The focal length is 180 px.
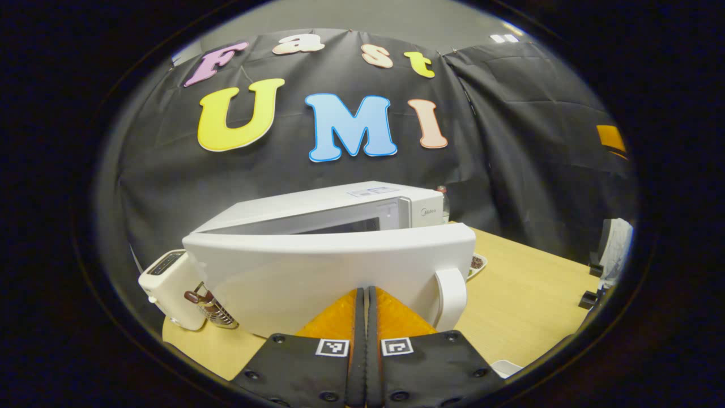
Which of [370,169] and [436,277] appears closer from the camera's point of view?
[436,277]

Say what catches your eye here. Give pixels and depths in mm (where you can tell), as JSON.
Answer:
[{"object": "divided food dish", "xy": [477, 264], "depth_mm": 433}, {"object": "wooden table", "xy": [527, 294]}, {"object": "small white appliance", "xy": [167, 286]}, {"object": "door handle", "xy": [452, 297], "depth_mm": 117}, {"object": "microwave oven", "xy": [340, 206], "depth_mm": 255}, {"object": "microwave door", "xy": [334, 272], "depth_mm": 137}]

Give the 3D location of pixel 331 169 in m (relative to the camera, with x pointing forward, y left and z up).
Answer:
(0.619, 0.113, 0.149)

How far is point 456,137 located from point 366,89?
0.556m

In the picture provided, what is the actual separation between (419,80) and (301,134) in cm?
77.6

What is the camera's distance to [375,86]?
2.169 ft

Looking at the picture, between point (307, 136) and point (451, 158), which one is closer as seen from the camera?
point (307, 136)

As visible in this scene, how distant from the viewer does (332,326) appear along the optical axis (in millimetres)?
86

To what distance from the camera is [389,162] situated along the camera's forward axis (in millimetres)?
701

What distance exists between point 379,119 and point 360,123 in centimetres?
9.4

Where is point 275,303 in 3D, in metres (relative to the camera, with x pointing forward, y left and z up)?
(0.143, 0.088, -0.111)

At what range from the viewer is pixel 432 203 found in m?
0.299

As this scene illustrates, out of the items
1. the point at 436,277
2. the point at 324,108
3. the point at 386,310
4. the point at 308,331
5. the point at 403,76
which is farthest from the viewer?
the point at 403,76

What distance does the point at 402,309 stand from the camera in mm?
105

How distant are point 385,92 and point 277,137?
1.765 ft

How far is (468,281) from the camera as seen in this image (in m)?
0.385

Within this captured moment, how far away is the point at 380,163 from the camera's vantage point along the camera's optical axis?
2.256ft

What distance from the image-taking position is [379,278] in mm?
141
